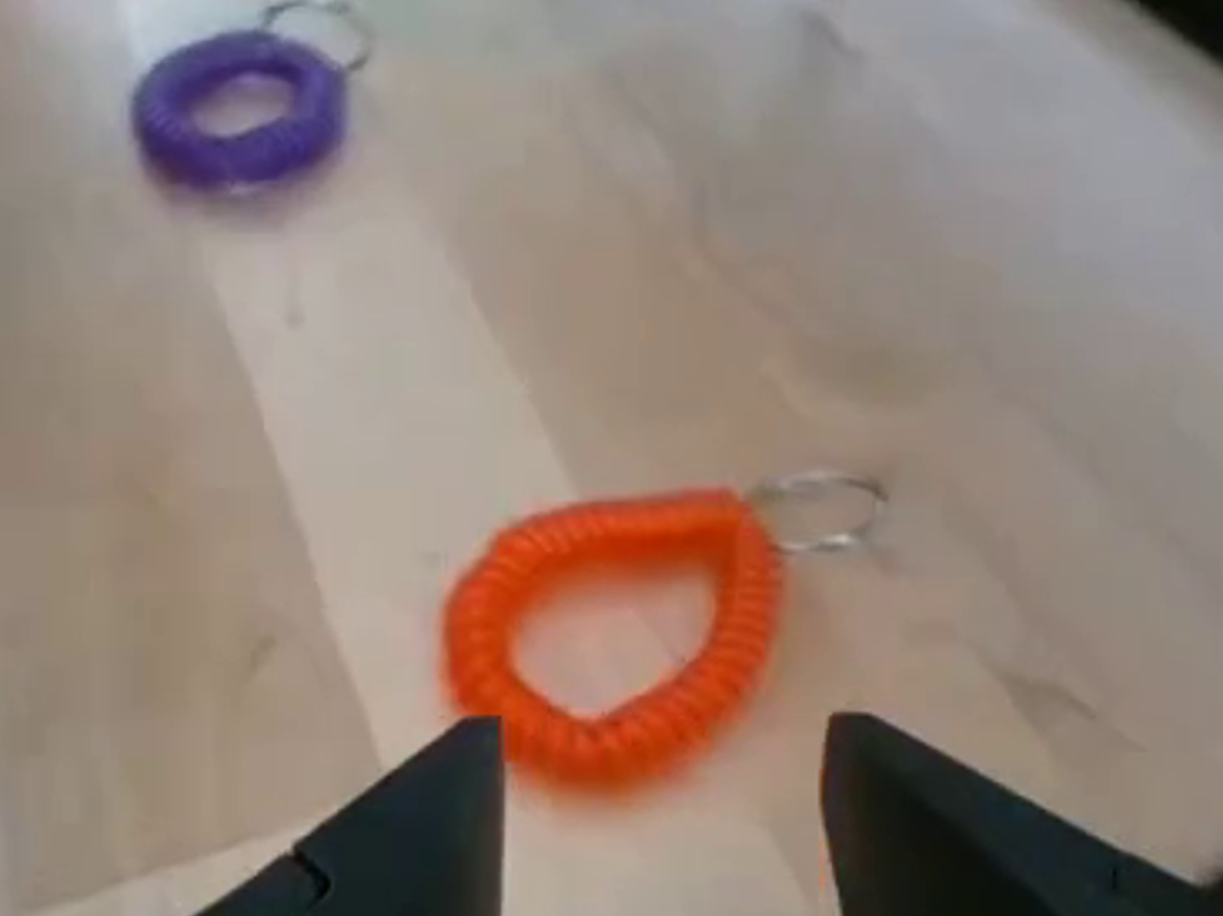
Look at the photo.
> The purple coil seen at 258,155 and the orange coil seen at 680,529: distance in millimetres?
135
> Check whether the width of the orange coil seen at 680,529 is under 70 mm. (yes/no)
Yes
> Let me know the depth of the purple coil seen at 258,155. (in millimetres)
238
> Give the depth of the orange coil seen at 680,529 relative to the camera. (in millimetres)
179
